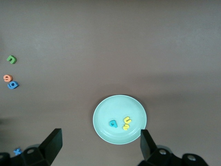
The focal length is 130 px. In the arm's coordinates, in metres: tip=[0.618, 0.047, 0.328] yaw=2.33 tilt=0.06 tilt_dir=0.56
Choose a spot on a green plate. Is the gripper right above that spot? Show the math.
Green plate: pixel (103, 117)
Going straight down, the gripper lands at: (108, 84)
Offset right in the image ≈ -0.021 m
Offset up in the image ≈ -0.128 m
Image right, in the arm's axes = (cos(yaw), sin(yaw)) = (cos(2.33), sin(2.33)) = (-0.688, 0.725)
Image up, in the arm's axes = (-sin(yaw), cos(yaw)) = (-0.725, -0.688)
Move = offset right × image right + offset up × image up = -0.021 × (-0.688, 0.725) + (-0.128) × (-0.725, -0.688) = (0.107, 0.073) m
Goal = tip + move = (0.618, 0.047) + (0.107, 0.073) = (0.725, 0.120) m
Length of the move = √(0.107² + 0.073²) = 0.130 m
Lined up (within 0.02 m)? 0.130 ≥ 0.02, so no
